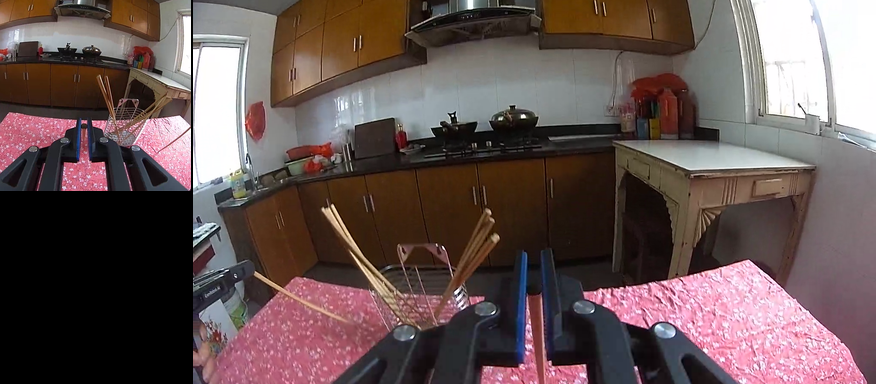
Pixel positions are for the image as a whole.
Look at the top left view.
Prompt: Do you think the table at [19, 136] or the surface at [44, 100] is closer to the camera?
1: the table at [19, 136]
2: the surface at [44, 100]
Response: 1

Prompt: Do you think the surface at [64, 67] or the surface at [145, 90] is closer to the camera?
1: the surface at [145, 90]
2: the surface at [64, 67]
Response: 2

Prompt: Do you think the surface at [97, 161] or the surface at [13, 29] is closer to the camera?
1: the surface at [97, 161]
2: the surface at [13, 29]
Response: 1

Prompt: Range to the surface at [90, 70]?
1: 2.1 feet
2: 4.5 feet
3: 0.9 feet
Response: 2

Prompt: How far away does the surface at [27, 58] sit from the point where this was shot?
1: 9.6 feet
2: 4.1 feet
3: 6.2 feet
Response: 2

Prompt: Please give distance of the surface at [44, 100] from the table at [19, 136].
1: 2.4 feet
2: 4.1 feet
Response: 2

